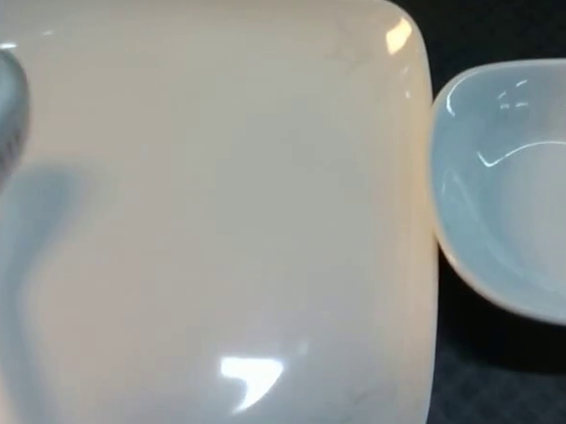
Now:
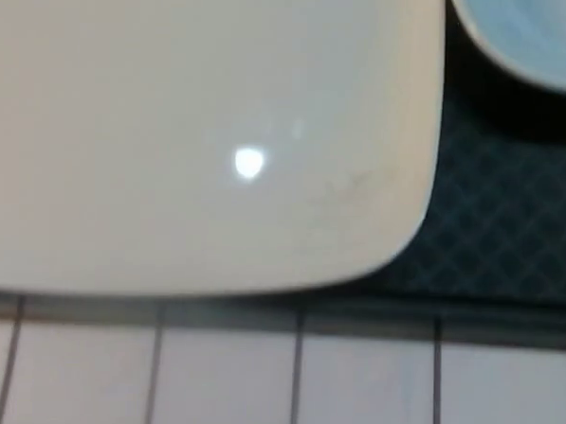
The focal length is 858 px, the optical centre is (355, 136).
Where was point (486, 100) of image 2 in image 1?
[465, 326]
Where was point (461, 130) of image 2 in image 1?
[441, 352]
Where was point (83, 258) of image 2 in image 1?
out of view
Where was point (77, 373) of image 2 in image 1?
out of view
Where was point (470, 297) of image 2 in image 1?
out of view
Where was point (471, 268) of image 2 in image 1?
out of view
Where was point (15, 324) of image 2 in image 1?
out of view
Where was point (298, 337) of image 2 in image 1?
out of view
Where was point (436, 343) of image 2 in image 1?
out of view
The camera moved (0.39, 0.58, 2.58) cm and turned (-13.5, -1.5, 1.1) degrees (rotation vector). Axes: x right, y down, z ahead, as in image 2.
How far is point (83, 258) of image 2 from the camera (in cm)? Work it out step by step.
In image 1: out of view, so can't triangulate
Depth ≈ 29.9 cm
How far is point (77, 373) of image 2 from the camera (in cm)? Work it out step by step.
In image 1: out of view, so can't triangulate
Depth ≈ 29.5 cm
